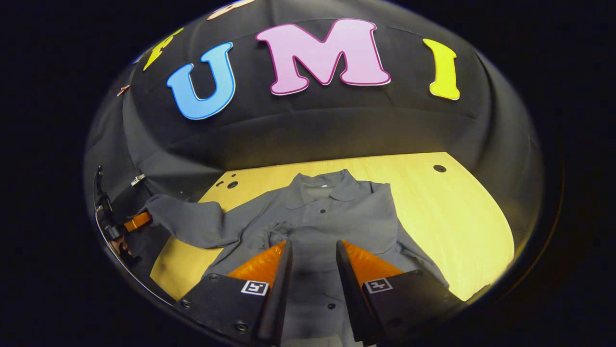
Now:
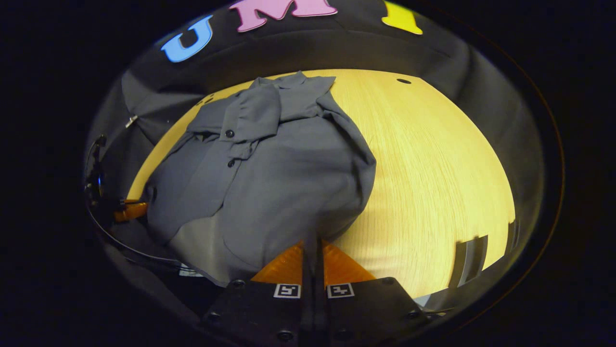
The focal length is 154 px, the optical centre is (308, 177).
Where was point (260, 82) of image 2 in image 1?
[303, 182]
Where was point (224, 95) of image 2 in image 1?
[253, 183]
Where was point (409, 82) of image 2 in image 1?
[444, 168]
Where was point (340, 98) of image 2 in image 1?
[407, 217]
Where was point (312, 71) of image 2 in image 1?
[351, 159]
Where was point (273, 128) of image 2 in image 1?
hidden
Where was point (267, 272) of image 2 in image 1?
on the gripper
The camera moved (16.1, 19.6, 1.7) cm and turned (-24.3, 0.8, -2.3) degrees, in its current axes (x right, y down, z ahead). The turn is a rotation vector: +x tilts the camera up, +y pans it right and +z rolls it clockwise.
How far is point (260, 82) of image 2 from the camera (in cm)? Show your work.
Match in image 1: (303, 182)
Lens distortion: too large to triangulate
Depth ~ 46.0 cm
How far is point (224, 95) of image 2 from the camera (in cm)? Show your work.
Match in image 1: (253, 183)
Lens distortion: too large to triangulate
Depth ~ 53.2 cm
